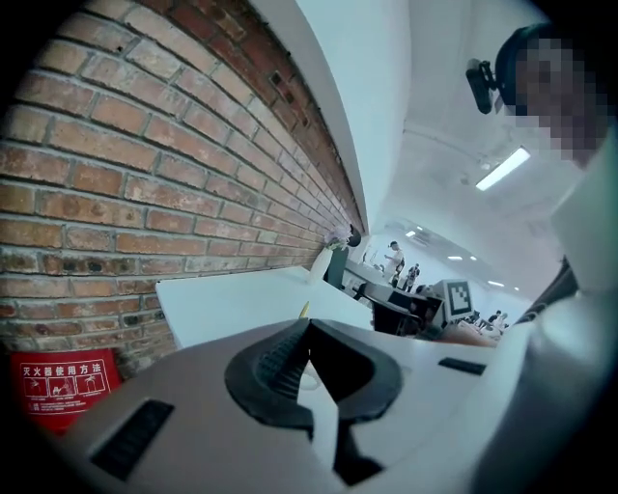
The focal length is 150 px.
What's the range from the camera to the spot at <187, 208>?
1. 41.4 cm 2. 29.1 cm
2
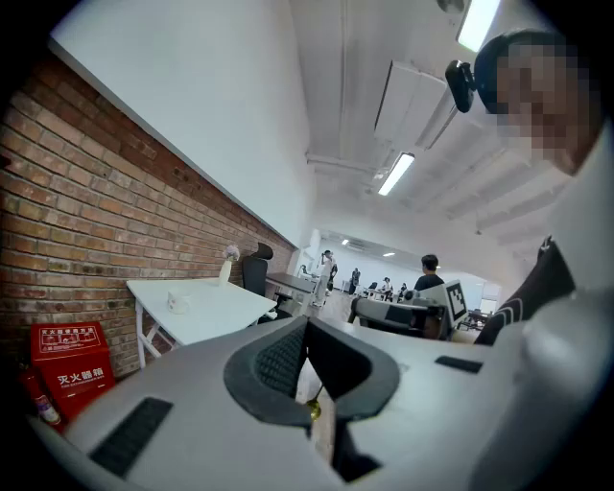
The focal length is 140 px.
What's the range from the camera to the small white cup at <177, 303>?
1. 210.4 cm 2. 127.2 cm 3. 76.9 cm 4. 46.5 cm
4
